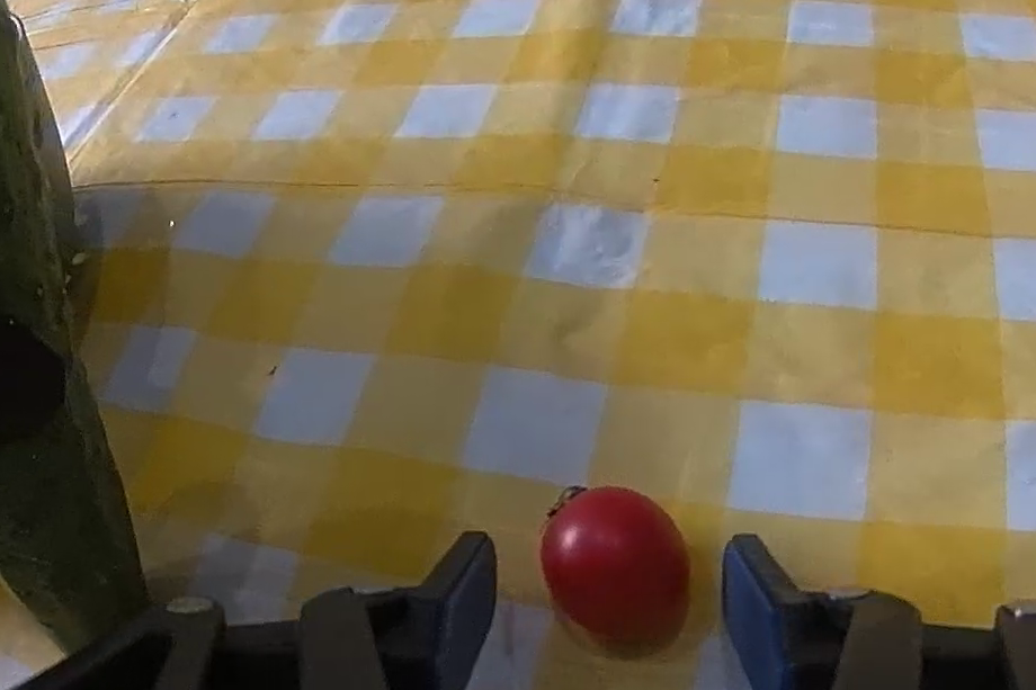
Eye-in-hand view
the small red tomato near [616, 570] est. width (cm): 2.9
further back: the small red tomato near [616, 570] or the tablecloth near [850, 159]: tablecloth
